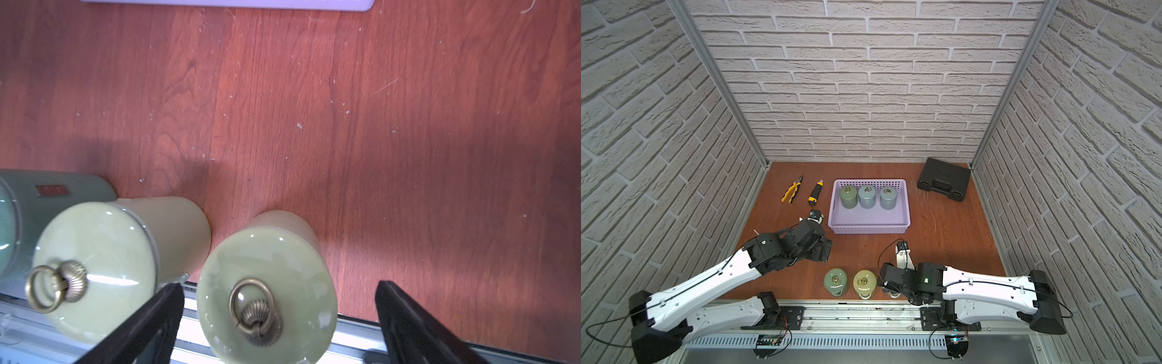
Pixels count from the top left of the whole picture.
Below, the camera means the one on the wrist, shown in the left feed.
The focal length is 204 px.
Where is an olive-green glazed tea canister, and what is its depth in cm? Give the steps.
Pixel: (266, 261)
Endpoints: (197, 287), (334, 287)
Span in the image = 334 - 197 = 137 px
Actual span ≈ 7.2 cm
Distance from the camera = focal length * actual span / span in the image = 204 * 7.2 / 137 = 10.7 cm
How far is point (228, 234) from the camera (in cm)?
20.0
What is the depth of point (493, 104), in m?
0.18
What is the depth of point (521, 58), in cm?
17.7
